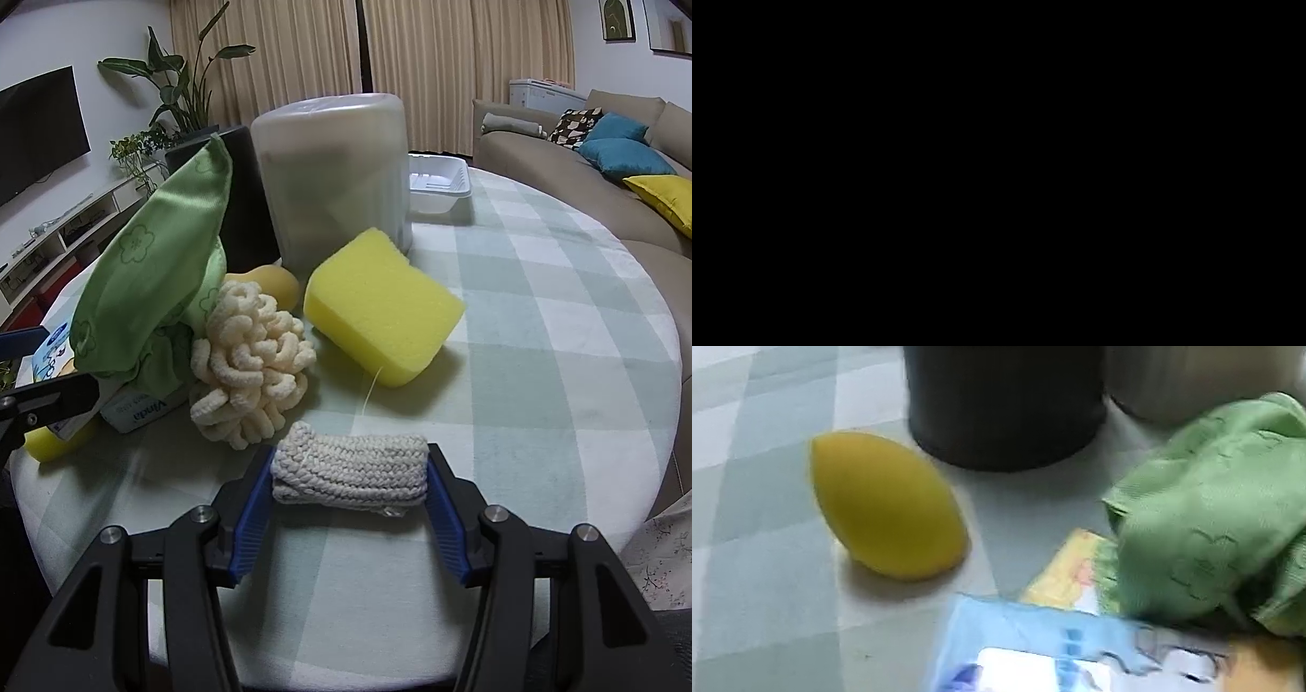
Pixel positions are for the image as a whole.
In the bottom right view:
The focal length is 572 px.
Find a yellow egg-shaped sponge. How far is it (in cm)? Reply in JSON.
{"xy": [886, 507], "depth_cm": 16.1}
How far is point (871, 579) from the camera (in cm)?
18.1
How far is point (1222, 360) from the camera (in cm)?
21.2
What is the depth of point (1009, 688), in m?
0.103
